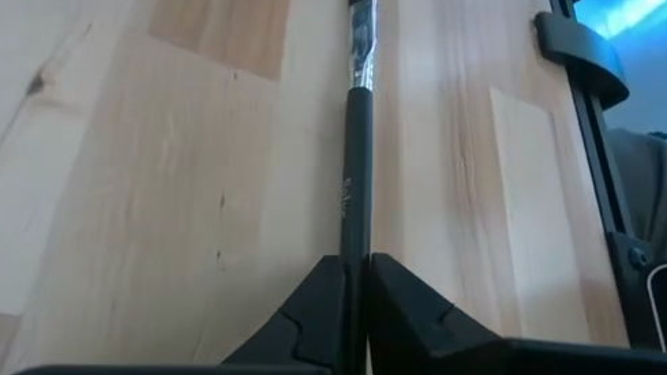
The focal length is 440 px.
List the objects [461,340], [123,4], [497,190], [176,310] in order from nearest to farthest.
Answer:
[461,340]
[176,310]
[123,4]
[497,190]

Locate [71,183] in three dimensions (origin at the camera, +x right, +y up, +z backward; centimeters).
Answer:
(-5.6, 0.1, -9.0)

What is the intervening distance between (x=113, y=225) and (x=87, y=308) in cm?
1.8

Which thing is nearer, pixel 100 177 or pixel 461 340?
pixel 461 340

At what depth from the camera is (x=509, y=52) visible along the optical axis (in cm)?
19.7

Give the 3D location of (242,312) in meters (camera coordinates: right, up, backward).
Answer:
(-0.021, -0.028, -0.097)

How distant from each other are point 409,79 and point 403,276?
86 millimetres

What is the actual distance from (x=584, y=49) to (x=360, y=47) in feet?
0.430

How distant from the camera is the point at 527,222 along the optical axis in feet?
0.518

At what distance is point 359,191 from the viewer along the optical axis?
0.119 m

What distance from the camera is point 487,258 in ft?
0.466

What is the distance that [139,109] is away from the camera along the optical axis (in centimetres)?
10.4

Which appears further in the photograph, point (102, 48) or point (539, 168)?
point (539, 168)

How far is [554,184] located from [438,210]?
0.064 m

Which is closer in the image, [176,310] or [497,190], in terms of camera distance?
[176,310]

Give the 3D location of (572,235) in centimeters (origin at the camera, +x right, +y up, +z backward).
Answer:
(8.8, -1.8, -16.8)

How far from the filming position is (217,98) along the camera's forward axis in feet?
0.381

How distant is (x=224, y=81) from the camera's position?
11.9 centimetres

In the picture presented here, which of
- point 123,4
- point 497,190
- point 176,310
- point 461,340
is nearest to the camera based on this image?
point 461,340

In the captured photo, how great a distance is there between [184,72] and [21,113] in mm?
39

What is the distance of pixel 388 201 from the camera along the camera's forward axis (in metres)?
0.131

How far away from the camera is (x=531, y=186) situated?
16.8 centimetres

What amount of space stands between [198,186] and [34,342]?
0.046 metres
